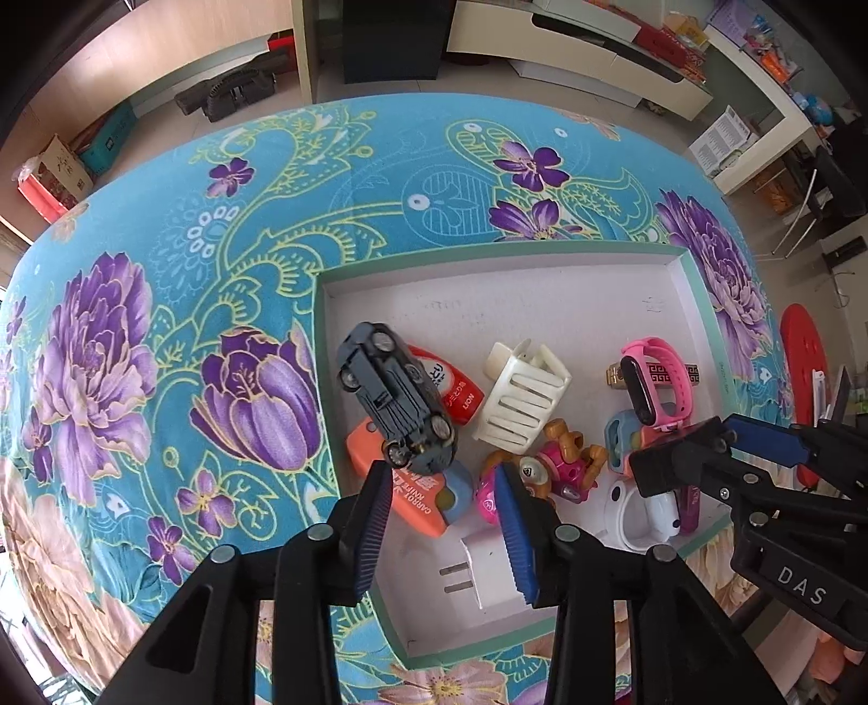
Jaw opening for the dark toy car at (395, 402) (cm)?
3.3cm

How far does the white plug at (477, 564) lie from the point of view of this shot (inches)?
5.9in

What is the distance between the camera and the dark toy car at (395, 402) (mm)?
147mm

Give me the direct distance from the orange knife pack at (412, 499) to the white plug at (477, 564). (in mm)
48mm

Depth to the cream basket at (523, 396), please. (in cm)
14.9cm

